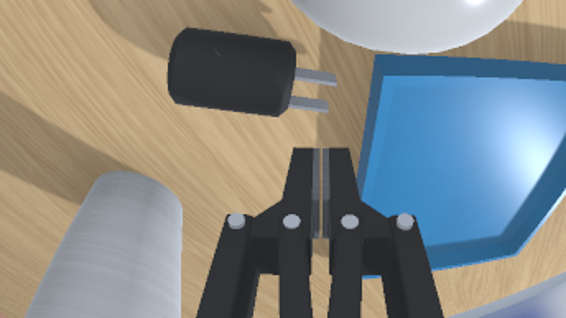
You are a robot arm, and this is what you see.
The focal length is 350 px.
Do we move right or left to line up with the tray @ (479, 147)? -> right
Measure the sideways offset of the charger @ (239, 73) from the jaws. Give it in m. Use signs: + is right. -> -0.028
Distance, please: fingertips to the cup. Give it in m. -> 0.104
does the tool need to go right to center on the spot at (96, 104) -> No
